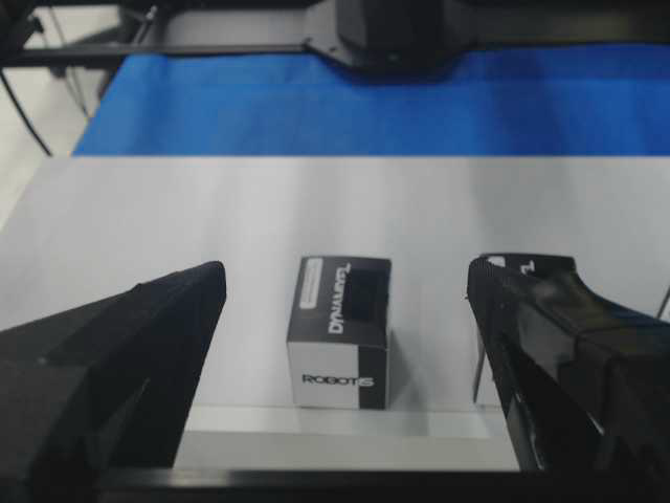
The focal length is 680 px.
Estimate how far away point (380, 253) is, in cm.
43.7
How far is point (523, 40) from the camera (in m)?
0.788
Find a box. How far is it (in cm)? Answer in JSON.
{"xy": [338, 329], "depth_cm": 32.0}
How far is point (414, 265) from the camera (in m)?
0.428
